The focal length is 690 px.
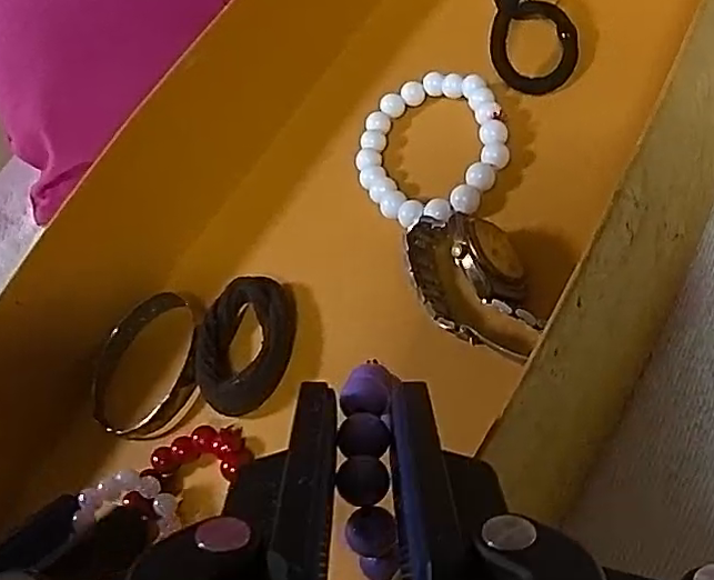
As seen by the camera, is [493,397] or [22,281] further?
[22,281]

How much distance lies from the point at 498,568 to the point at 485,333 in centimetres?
11.7

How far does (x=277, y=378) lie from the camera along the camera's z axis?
0.217m

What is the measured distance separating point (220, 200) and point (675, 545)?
0.739 feet

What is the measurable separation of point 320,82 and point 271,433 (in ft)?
0.555

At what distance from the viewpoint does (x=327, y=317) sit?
8.85 inches

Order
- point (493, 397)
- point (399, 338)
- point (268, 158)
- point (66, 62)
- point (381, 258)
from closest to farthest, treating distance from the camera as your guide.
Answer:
1. point (493, 397)
2. point (399, 338)
3. point (381, 258)
4. point (268, 158)
5. point (66, 62)

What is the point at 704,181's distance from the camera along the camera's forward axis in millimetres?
163

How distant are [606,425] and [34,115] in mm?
325

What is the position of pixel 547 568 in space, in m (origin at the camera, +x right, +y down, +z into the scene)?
(0.022, 0.033, 0.074)

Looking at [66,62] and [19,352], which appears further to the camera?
[66,62]

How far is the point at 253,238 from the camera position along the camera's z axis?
26.8 cm

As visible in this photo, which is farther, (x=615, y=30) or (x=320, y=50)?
(x=320, y=50)

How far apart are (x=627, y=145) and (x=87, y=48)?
0.271 metres

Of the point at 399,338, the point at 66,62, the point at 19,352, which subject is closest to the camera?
the point at 399,338

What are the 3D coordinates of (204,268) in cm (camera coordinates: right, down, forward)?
(-6.2, -0.8, 27.4)

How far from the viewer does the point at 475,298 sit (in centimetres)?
19.6

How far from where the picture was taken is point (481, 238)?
0.610ft

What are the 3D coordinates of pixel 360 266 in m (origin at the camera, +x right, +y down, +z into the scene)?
(0.001, -0.008, 0.230)

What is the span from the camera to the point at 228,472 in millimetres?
205

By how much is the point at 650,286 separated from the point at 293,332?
0.118 m

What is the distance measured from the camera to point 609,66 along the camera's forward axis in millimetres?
221

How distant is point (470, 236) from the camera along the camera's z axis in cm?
18.4
